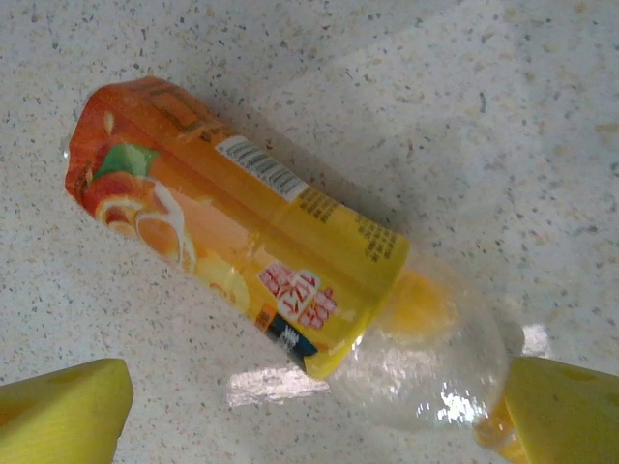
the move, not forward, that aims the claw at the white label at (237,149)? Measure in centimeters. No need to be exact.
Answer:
The end effector points straight at the white label at (237,149) after shifting 3 cm to the left and 4 cm up.
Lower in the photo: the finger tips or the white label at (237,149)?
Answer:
In the photo, the finger tips appear lower than the white label at (237,149).
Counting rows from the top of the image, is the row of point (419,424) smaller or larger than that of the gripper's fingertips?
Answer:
The row number is larger for point (419,424).
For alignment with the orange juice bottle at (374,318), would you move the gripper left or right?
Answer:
In the photo, the orange juice bottle is found to the right of the gripper.
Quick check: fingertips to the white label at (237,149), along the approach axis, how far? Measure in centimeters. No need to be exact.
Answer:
Moving straight along its axis, the tool tip reaches the level of the white label at (237,149) after 7 cm.
